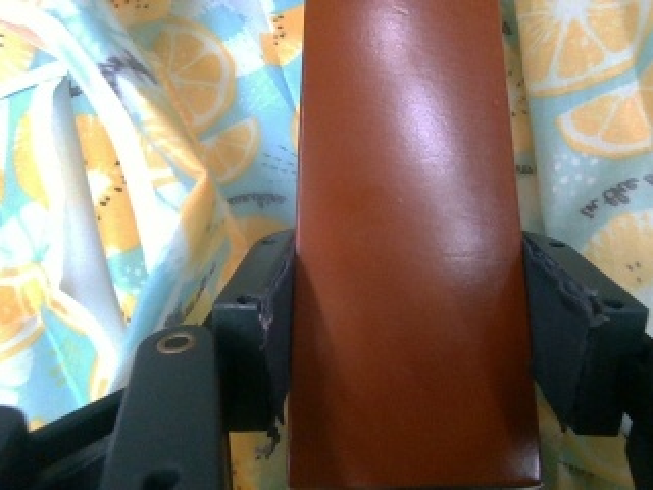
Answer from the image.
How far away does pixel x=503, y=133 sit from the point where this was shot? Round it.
about 10 cm
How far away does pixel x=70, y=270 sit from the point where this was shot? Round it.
about 14 cm
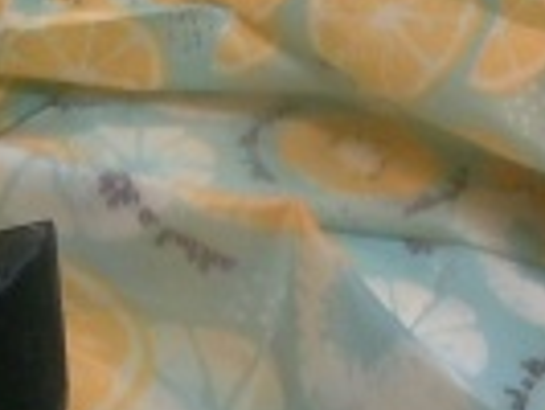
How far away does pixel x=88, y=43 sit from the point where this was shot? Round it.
about 27 cm
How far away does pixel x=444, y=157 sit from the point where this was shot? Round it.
about 26 cm
